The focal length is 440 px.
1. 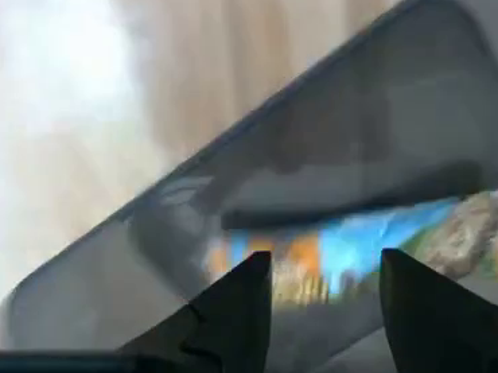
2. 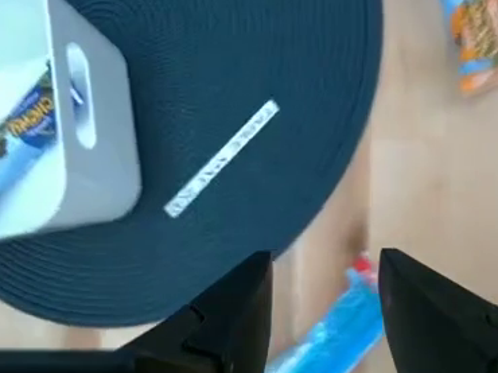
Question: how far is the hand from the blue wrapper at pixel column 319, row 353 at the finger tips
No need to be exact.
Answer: approximately 14cm

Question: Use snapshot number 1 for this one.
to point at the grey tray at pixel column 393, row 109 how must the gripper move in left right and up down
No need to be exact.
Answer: 3cm right, 3cm up

